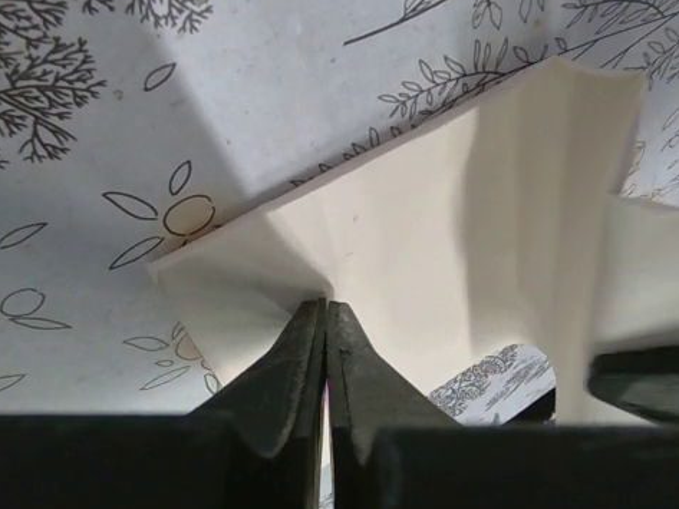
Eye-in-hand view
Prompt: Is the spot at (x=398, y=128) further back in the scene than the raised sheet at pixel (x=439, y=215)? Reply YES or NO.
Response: NO

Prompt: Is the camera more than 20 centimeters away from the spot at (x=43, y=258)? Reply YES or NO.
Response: NO

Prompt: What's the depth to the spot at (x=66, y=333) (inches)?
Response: around 4.5 inches

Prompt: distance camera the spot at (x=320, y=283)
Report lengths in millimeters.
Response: around 143 millimeters

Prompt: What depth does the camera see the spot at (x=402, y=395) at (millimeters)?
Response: around 88 millimeters

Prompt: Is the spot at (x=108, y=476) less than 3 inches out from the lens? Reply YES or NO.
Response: YES

